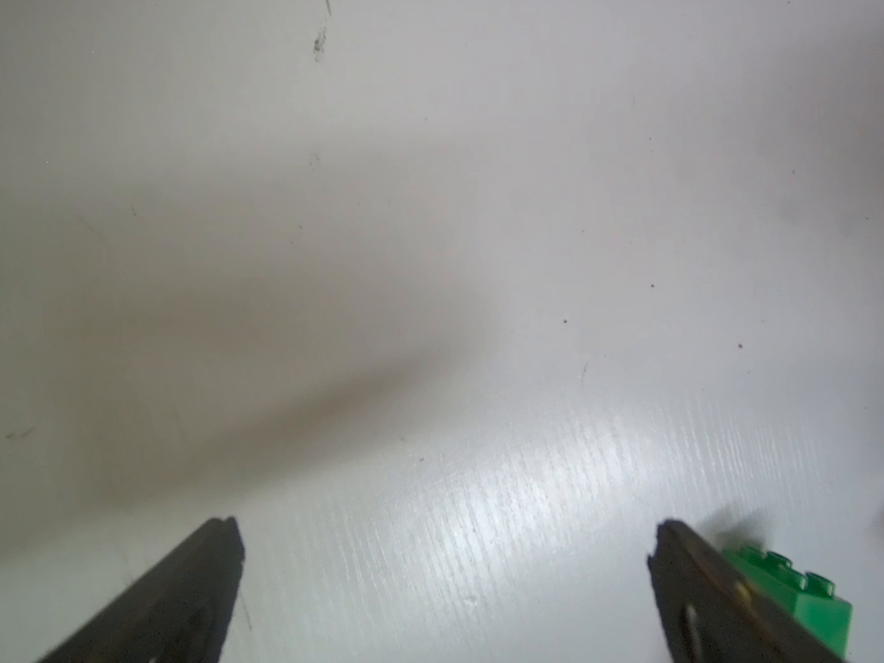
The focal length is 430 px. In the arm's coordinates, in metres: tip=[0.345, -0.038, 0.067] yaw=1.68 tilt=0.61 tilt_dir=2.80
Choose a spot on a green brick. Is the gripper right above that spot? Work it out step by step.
Green brick: at (795, 594)
Where the gripper would land: (400, 468)
Offset right in the picture ≈ 0.146 m
Offset up in the picture ≈ -0.048 m
Picture right, in the arm's axes = (cos(yaw), sin(yaw)) = (cos(1.68), sin(1.68)) = (-0.109, 0.994)
Picture up, in the arm's axes = (-sin(yaw), cos(yaw)) = (-0.994, -0.109)
Move = offset right × picture right + offset up × picture up = 0.146 × (-0.109, 0.994) + (-0.048) × (-0.994, -0.109) = (0.032, 0.150) m
New position = tip + move = (0.345, -0.038) + (0.032, 0.150) = (0.377, 0.112) m
Distance to move = √(0.032² + 0.150²) = 0.153 m
Lined up (within 0.02 m)? 0.153 ≥ 0.02, so no
